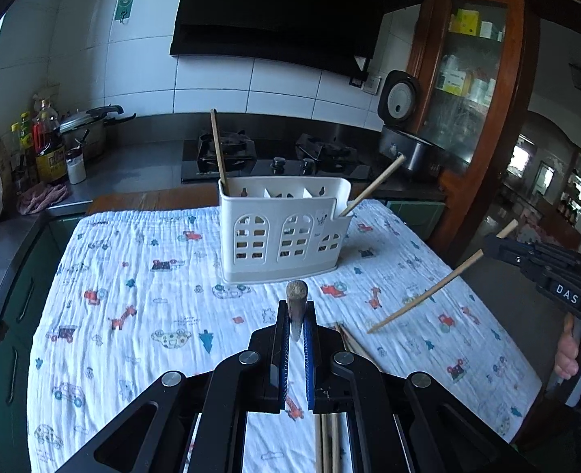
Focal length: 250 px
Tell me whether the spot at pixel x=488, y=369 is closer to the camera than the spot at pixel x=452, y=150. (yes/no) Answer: yes
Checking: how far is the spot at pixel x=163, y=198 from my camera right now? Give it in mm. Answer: 532
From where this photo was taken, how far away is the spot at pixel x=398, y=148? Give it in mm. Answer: 995
